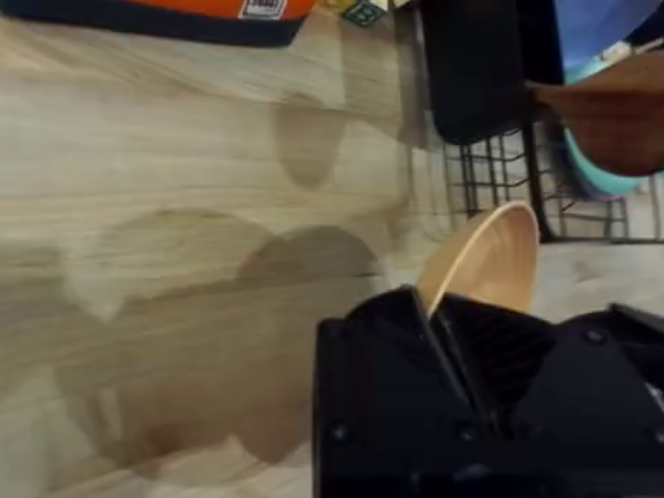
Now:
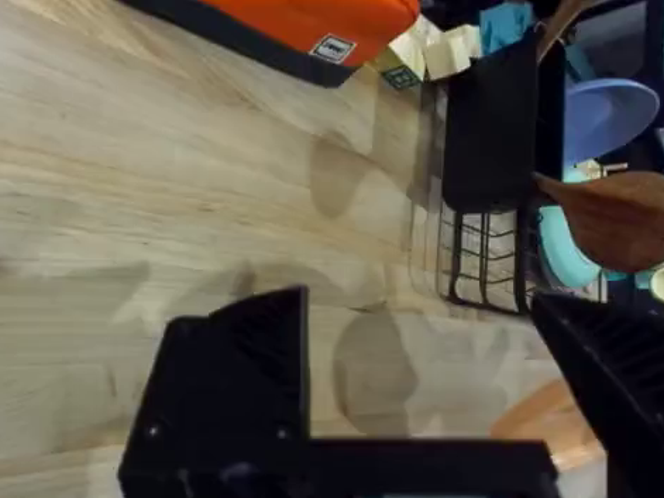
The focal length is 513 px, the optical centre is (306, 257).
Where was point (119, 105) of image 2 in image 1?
[39, 127]
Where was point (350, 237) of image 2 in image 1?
[339, 201]
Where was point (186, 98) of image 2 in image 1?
[114, 100]
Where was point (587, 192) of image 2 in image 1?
[587, 92]
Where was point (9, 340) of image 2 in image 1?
out of view
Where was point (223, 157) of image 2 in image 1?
[171, 152]
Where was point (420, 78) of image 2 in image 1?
[384, 8]
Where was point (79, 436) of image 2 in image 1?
[75, 471]
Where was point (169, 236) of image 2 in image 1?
[128, 249]
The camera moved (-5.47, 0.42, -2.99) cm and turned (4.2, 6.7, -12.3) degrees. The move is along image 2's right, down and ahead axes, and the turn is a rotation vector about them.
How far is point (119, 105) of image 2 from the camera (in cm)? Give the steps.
Match in image 1: (39, 127)
Lens distortion: small
Without the rotation = (39, 127) rotated by (-4.2, -6.7, 12.3) degrees = (-3, 96)
Disparity in x = -3 - 119 = -122 px
Pixels from centre = -3 - 306 = -309 px
Depth = (focal length × move right - pixels from centre × move ahead) / disparity = (513 × (-5.47) - (-309) × (-2.99)) / (-122) = (-2806.11 - 923.91) / (-122) = -3730.02 / (-122) = 30.6 cm
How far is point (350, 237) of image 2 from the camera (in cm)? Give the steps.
Match in image 1: (339, 201)
Lens distortion: small
Without the rotation = (339, 201) rotated by (-4.2, -6.7, 12.3) degrees = (286, 240)
Disparity in x = 286 - 350 = -64 px
Pixels from centre = 286 - 306 = -20 px
Depth = (focal length × move right - pixels from centre × move ahead) / disparity = (513 × (-5.47) - (-20) × (-2.99)) / (-64) = (-2806.11 - 59.8) / (-64) = -2865.91 / (-64) = 44.8 cm
